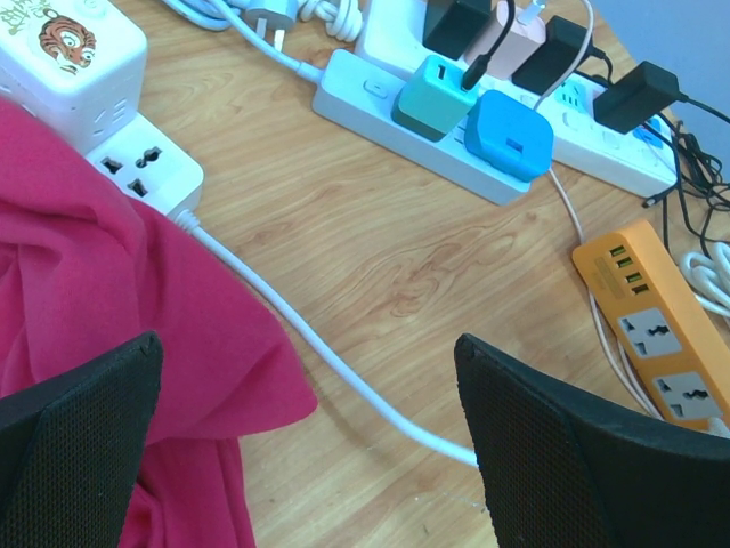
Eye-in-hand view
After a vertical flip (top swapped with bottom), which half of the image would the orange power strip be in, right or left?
Right.
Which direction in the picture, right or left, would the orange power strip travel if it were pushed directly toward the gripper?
Left.
